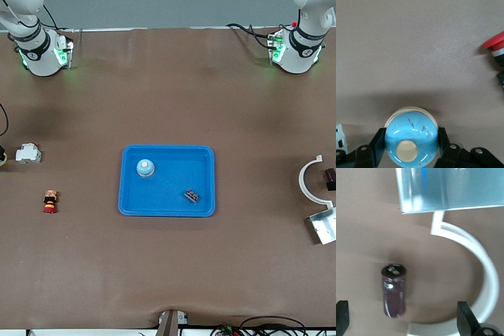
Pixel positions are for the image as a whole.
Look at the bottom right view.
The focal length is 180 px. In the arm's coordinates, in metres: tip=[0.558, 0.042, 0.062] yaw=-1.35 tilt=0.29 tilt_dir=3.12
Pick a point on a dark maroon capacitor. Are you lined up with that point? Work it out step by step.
Dark maroon capacitor: at (394, 289)
Where the gripper would land: (410, 270)
Error right in the image ≈ -0.017 m
Error up in the image ≈ -0.013 m
Image right, in the arm's axes = (cos(yaw), sin(yaw)) = (cos(-1.35), sin(-1.35)) = (0.219, -0.976)
Image up, in the arm's axes = (-sin(yaw), cos(yaw)) = (0.976, 0.219)
Move = error right · image right + error up · image up = -0.017 · (0.219, -0.976) + (-0.013) · (0.976, 0.219) = (-0.016, 0.014) m
Goal = tip + move = (0.558, 0.042) + (-0.016, 0.014) = (0.542, 0.056) m
Distance to move = √((-0.016)² + 0.014²) = 0.021 m
Lined up (within 0.02 m)? 0.021 ≥ 0.02, so no
